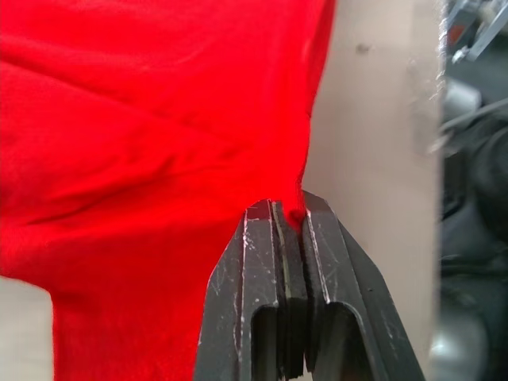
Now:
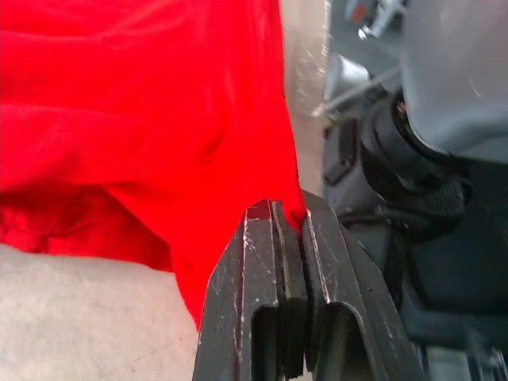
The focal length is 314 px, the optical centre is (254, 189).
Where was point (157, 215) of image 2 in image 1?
hidden
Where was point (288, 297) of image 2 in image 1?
on the gripper
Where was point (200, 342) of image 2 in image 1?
on the gripper
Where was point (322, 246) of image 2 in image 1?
on the gripper
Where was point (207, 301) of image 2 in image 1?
on the gripper
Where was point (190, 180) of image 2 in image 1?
hidden
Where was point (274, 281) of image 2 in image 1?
on the gripper
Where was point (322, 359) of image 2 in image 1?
on the gripper
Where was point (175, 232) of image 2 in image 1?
hidden
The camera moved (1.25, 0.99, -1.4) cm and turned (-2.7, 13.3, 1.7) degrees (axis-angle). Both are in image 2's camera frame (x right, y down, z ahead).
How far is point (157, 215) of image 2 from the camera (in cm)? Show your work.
Same point in image 1: hidden, so can't triangulate
Depth by eye ≈ 13.2 cm
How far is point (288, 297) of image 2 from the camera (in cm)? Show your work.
Same point in image 1: it moves with the camera, so can't triangulate
Depth by eye ≈ 6.0 cm
